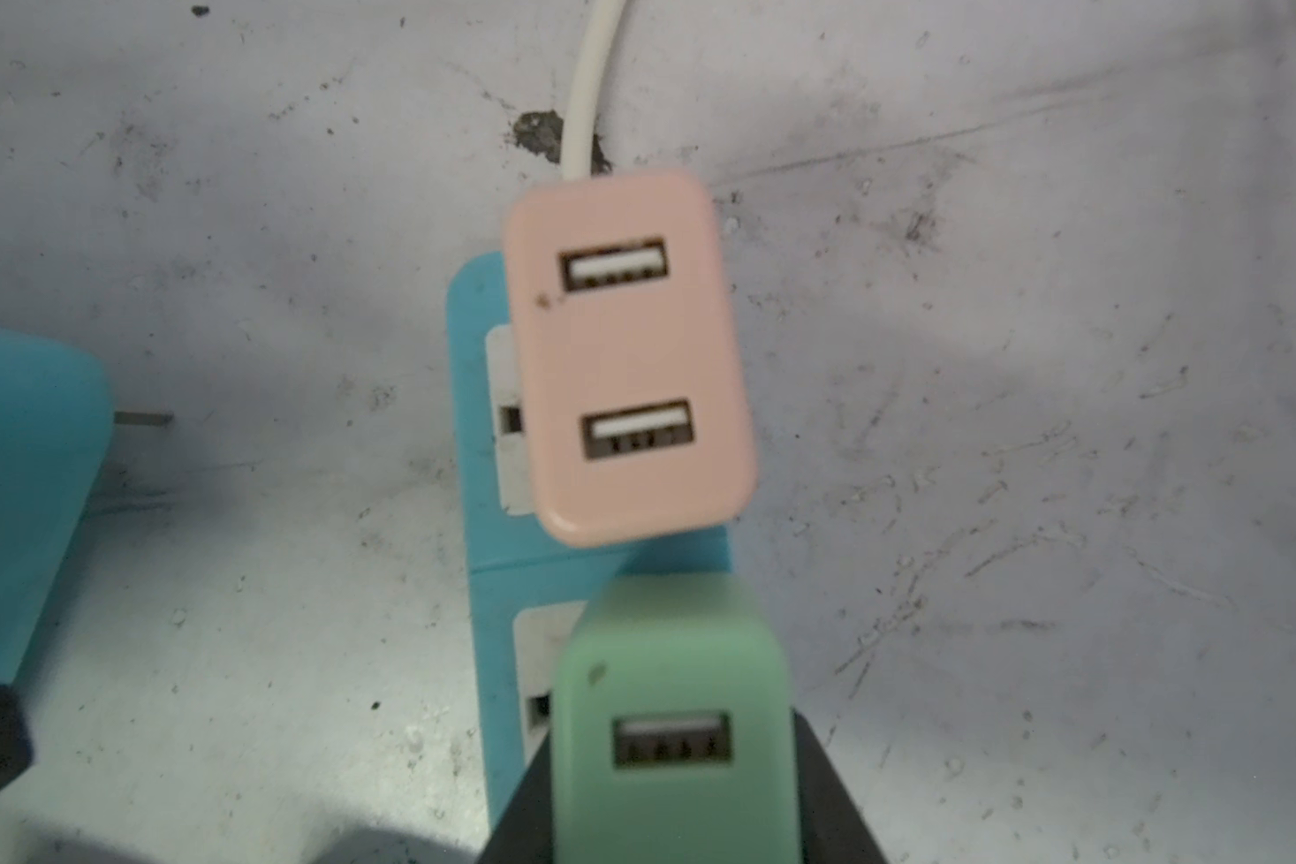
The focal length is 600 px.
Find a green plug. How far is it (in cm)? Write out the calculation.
Position in the image: (675, 733)
Edges: (552, 767), (795, 761)
Apparent span = sqrt((795 - 552)^2 + (767 - 761)^2) = 243 px
True span: about 2.5 cm
Depth = focal length * true span / apparent span = 600 * 2.5 / 243 = 6.2 cm
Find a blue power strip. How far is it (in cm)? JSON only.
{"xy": [527, 571], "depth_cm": 11.1}
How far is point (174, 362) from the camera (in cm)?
15.7
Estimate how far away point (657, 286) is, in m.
0.068
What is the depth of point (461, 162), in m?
0.155
